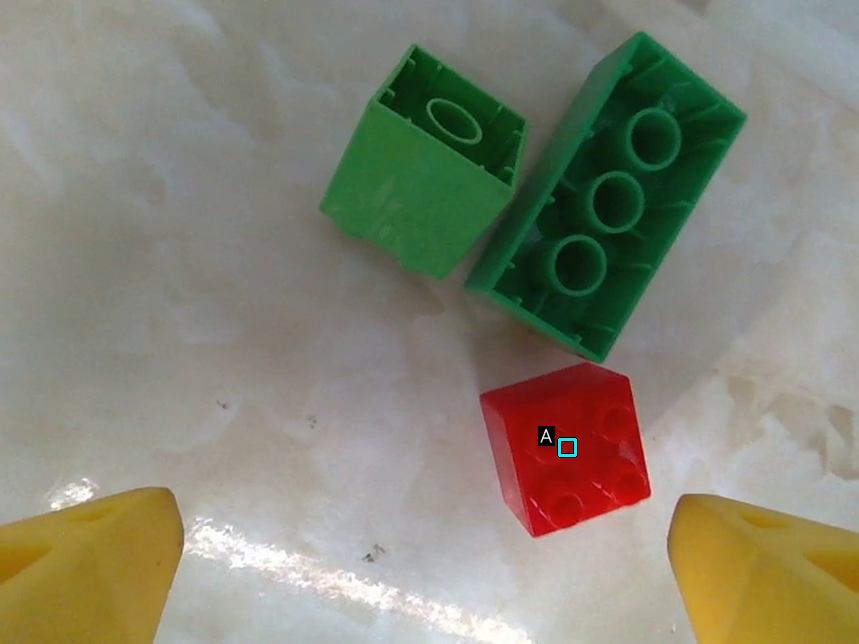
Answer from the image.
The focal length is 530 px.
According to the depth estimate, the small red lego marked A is five inches from the camera.
